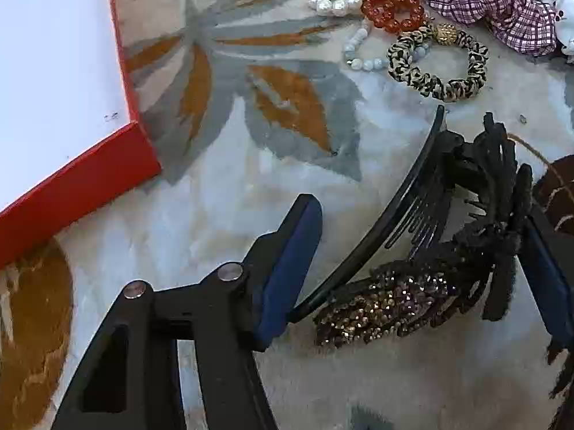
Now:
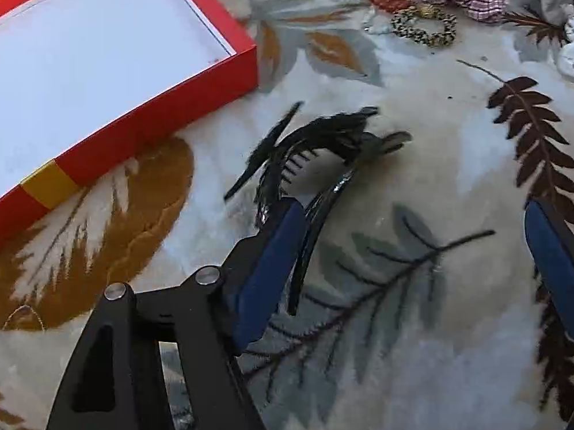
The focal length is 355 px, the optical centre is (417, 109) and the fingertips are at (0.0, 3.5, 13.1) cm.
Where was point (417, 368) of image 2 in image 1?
out of view
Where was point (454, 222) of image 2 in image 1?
out of view
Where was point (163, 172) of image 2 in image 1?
[44, 298]
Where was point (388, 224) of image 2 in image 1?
out of view
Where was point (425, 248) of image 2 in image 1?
out of view
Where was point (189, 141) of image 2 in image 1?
[69, 257]
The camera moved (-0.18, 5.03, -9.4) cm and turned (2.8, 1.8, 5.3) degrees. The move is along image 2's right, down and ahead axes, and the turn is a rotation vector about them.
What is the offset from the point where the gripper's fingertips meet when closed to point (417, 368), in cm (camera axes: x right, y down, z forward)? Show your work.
Match in image 1: out of view, so can't triangulate
Depth: about 11.9 cm
Right of the camera: about 0.0 cm
Down from the camera: about 10.8 cm
Offset = (right, down, depth) - fingertips = (0.0, 10.8, 11.9) - (0.0, 3.5, 13.1) = (0.0, 7.3, -1.2) cm
Would closing now pinch that exact spot? no
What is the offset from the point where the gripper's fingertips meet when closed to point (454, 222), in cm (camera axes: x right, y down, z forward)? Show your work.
Match in image 1: out of view, so can't triangulate
Depth: about 16.7 cm
Right of the camera: about 1.8 cm
Down from the camera: about 5.6 cm
Offset = (right, down, depth) - fingertips = (1.8, 5.6, 16.7) - (0.0, 3.5, 13.1) = (1.8, 2.1, 3.6) cm
Would closing now pinch that exact spot? no
